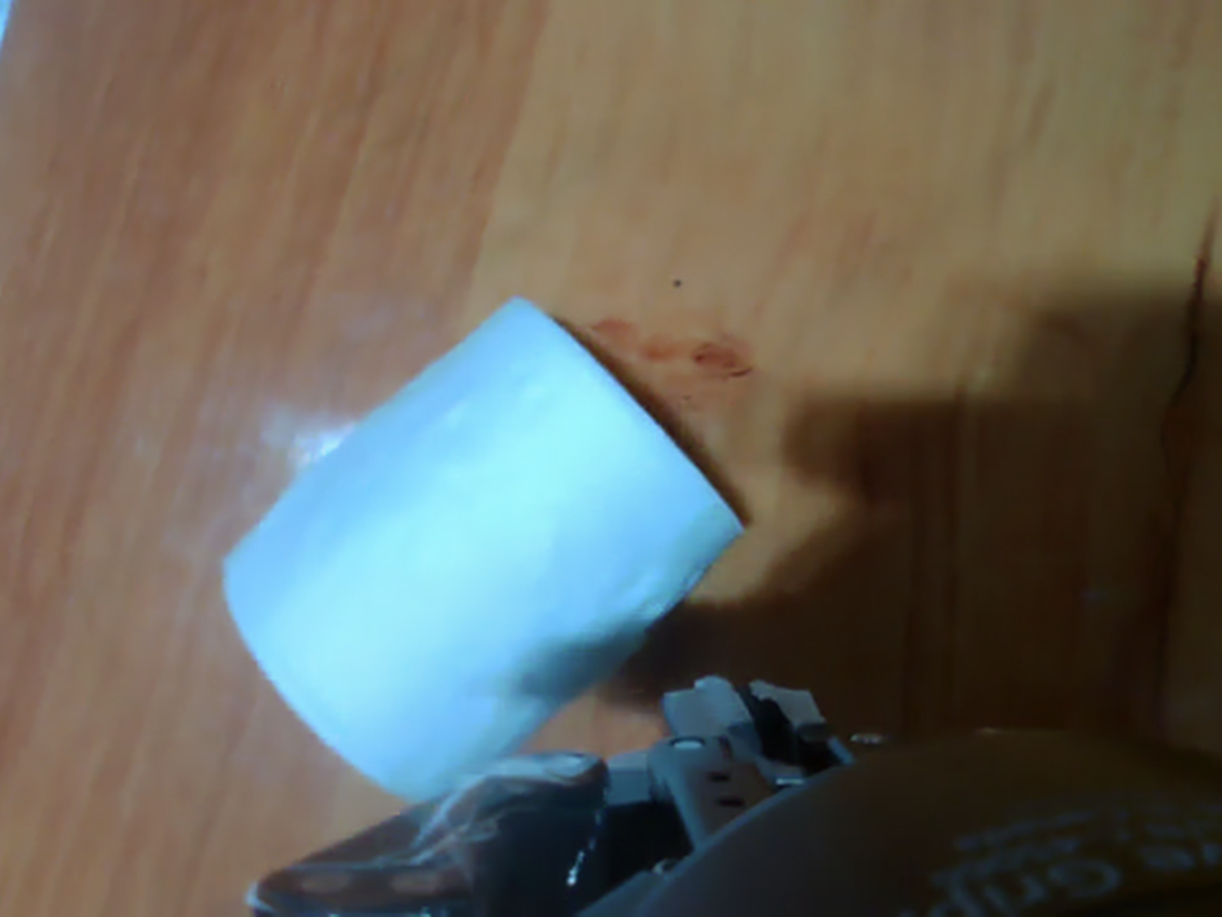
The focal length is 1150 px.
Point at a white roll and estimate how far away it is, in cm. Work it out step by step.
Position in the image: (474, 551)
Edges: (296, 712), (643, 410)
Span in pixels = √((643 - 296)² + (712 - 410)²) = 460 px
True span ≈ 10.9 cm
Depth = focal length × true span / span in pixels = 1150 × 10.9 / 460 = 27.2 cm
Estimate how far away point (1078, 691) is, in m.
0.36
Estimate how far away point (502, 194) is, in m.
0.36
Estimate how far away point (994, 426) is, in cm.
35.8
